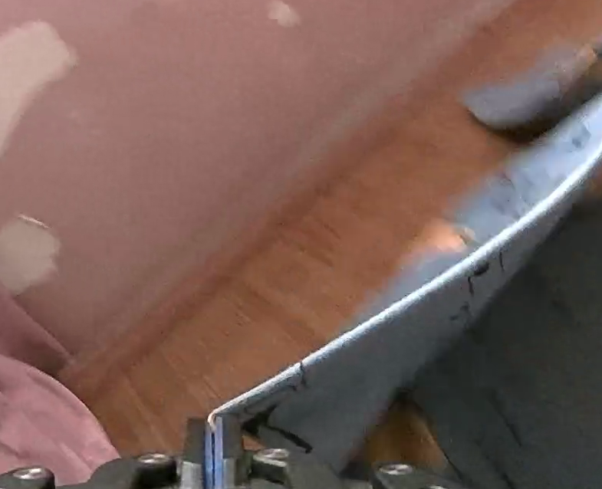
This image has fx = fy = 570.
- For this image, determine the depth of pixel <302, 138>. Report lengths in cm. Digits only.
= 64.9
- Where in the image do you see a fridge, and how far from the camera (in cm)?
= not in this picture
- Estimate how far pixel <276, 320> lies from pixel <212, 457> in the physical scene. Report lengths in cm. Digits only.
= 32.5
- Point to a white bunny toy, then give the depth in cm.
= not in the image
